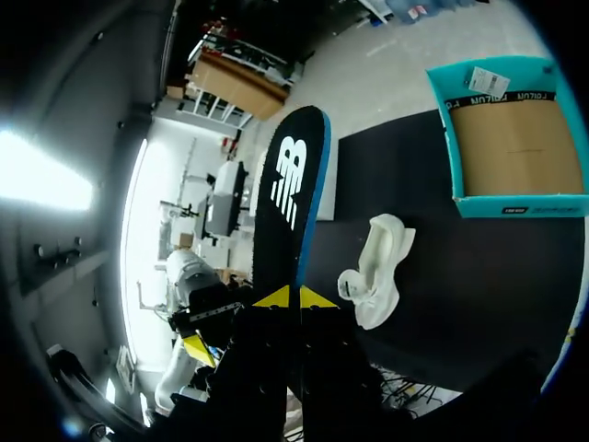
What distance is the point at (447, 158) from the camera at?
=> 0.348m or so.
Which of these is closer to the viewer: the point at (206, 115) or the point at (400, 160)?
=> the point at (400, 160)
What's the depth of the point at (379, 228) in this frame?
=> Looks like 0.406m.
Relative to the camera, is the point at (248, 109) nearer than the point at (367, 141)?
=> No.
